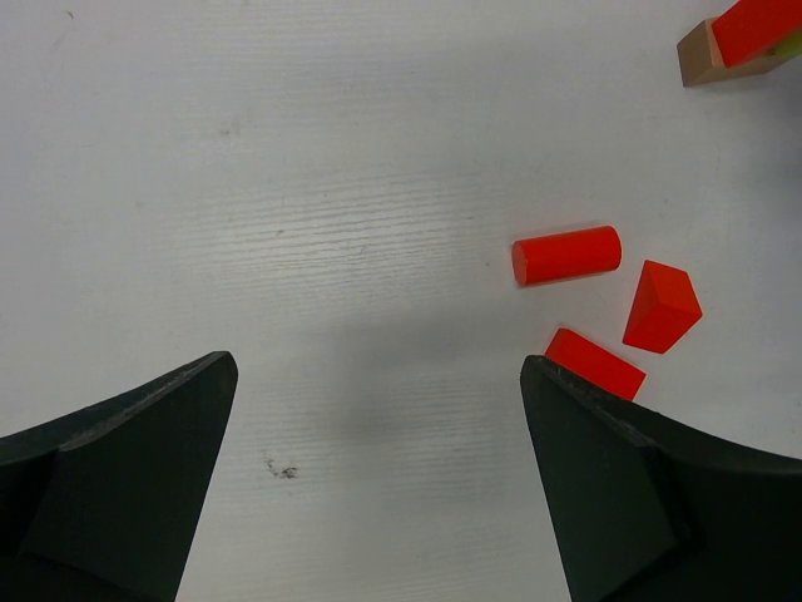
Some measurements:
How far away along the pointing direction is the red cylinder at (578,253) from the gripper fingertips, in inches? Looks like 3.7 in.
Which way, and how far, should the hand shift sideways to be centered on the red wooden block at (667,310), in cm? My estimate is 14.3 cm to the right.
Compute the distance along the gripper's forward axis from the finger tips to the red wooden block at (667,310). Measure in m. 0.075 m along the approach axis.
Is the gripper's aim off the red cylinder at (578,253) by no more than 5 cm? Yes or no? no
